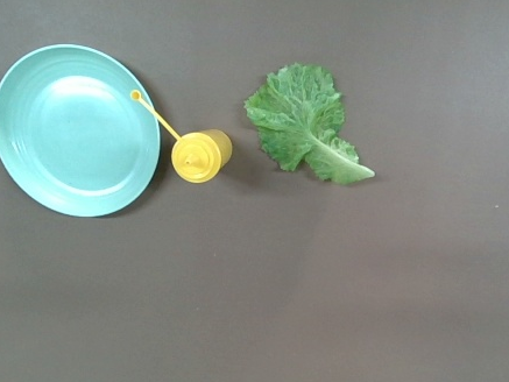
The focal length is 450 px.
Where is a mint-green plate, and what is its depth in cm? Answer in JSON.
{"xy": [76, 129], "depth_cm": 55.3}
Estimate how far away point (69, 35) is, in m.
0.528
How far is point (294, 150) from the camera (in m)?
0.554
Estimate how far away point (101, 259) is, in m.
0.607
